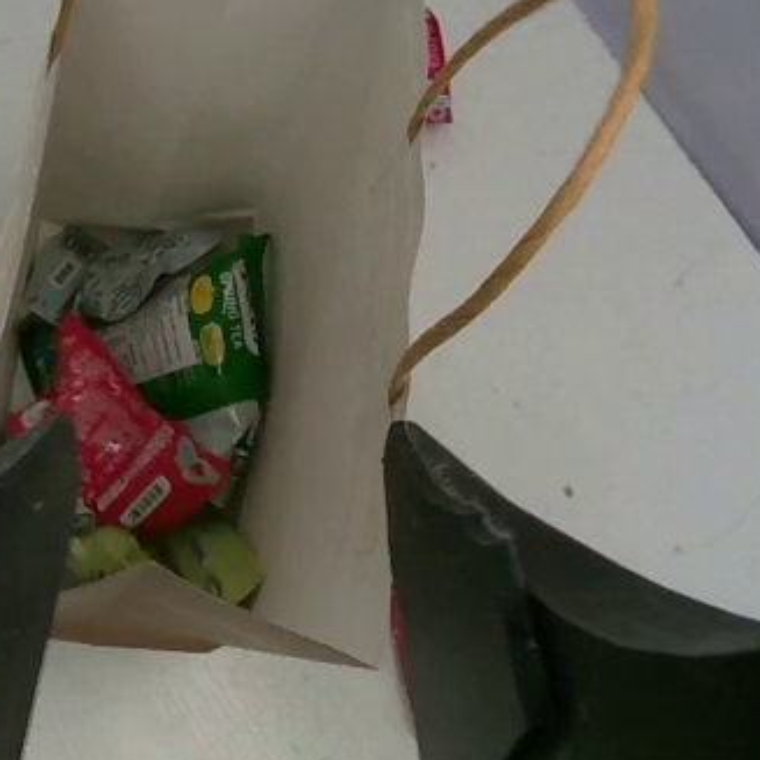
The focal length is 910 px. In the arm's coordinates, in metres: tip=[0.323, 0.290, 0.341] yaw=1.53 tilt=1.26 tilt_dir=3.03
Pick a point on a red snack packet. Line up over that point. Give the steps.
Red snack packet: at (145, 472)
Where the gripper would land: (102, 604)
Offset right in the picture ~ 0.008 m
Offset up in the picture ~ 0.046 m
Picture right, in the arm's axes = (cos(yaw), sin(yaw)) = (cos(1.53), sin(1.53)) = (0.041, 0.999)
Picture up, in the arm's axes = (-sin(yaw), cos(yaw)) = (-0.999, 0.041)
Move = offset right * picture right + offset up * picture up = 0.008 * (0.041, 0.999) + 0.046 * (-0.999, 0.041) = (-0.046, 0.010) m
New position = tip + move = (0.323, 0.290) + (-0.046, 0.010) = (0.277, 0.300) m
Distance to move = sqrt((-0.046)**2 + 0.010**2) = 0.047 m
Lined up before moving (within 0.02 m)? 0.047 >= 0.02, so no
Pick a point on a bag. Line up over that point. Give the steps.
Bag: at (217, 82)
Where the gripper would land: (102, 604)
Offset right in the picture ~ 0.014 m
Offset up in the picture ~ 0.160 m
Picture right, in the arm's axes = (cos(yaw), sin(yaw)) = (cos(1.53), sin(1.53)) = (0.041, 0.999)
Picture up, in the arm's axes = (-sin(yaw), cos(yaw)) = (-0.999, 0.041)
Move = offset right * picture right + offset up * picture up = 0.014 * (0.041, 0.999) + 0.160 * (-0.999, 0.041) = (-0.159, 0.021) m
New position = tip + move = (0.323, 0.290) + (-0.159, 0.021) = (0.164, 0.311) m
Distance to move = sqrt((-0.159)**2 + 0.021**2) = 0.160 m
Lined up before moving (within 0.02 m)? 0.160 >= 0.02, so no
